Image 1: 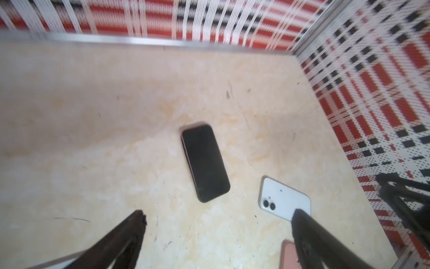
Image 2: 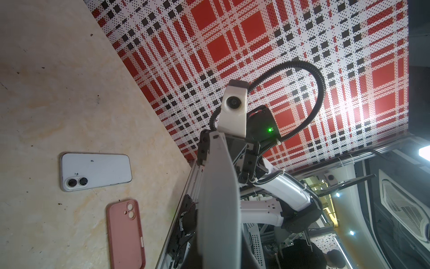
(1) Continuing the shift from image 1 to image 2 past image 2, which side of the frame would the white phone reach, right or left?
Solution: Left.
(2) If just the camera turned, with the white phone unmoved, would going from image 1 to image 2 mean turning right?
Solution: Yes.
